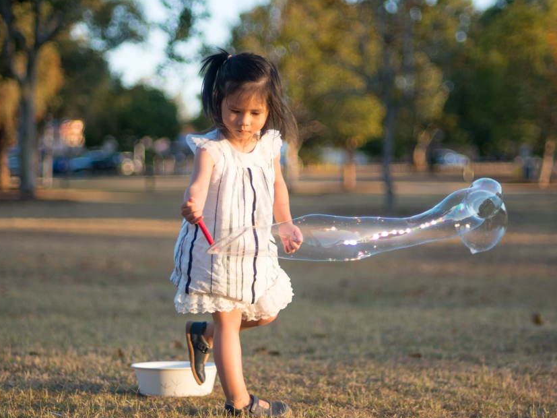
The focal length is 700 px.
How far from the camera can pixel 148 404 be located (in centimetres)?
347

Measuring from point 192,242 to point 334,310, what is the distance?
4109 mm

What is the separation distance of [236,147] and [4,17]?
65.6 feet

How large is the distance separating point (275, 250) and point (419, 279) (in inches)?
252

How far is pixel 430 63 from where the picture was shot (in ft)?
67.4

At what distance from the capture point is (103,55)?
28977 millimetres

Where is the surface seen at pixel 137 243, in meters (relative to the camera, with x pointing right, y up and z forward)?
(-2.61, -0.64, 13.00)

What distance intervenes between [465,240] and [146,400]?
74.3 inches

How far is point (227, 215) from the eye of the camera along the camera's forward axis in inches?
126

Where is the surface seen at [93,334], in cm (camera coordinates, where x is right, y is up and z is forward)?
(-144, -98, 549)

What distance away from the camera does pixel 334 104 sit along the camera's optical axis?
3338cm

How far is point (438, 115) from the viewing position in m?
55.7

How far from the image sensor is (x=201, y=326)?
356cm

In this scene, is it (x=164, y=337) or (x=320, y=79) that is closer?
(x=164, y=337)

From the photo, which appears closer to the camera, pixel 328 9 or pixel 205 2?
pixel 205 2

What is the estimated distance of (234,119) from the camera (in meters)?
3.21

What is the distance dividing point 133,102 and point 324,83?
17.2 meters

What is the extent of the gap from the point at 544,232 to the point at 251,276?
1310 cm

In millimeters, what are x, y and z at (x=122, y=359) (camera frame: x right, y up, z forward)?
(-1014, -981, 4592)

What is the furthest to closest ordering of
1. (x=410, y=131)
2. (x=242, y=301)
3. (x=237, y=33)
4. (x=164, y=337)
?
1. (x=410, y=131)
2. (x=237, y=33)
3. (x=164, y=337)
4. (x=242, y=301)

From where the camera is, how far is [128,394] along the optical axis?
12.1ft

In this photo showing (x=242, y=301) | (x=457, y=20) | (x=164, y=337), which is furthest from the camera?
(x=457, y=20)
